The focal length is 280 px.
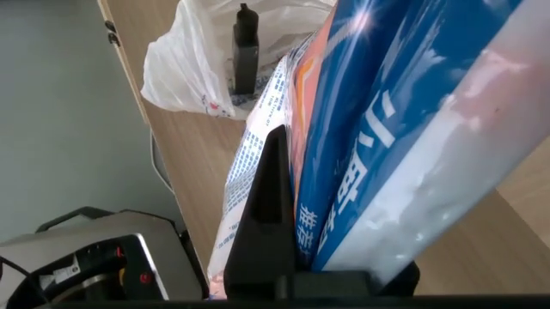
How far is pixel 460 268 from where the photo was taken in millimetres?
417

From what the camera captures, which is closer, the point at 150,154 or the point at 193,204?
the point at 193,204

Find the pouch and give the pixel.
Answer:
[388,129]

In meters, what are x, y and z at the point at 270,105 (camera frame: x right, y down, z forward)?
(-0.002, -0.022, 0.128)

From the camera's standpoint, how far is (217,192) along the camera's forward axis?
0.395 metres

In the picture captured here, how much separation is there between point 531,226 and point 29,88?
5.649 ft

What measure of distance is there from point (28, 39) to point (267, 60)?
149.8 centimetres

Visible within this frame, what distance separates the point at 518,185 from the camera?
400 mm

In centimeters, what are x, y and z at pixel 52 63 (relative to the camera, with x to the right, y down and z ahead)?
(-105.7, -43.5, 132.5)

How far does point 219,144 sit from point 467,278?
420 mm

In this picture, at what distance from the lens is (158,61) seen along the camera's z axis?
1.343 ft

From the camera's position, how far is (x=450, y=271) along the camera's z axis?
16.14 inches

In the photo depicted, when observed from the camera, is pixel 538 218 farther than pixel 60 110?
No

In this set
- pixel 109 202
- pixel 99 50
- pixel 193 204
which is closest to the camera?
pixel 193 204

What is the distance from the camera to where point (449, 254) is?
0.424 metres

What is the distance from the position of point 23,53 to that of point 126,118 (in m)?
0.634

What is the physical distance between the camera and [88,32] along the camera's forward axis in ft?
4.826

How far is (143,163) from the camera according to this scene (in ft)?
3.709
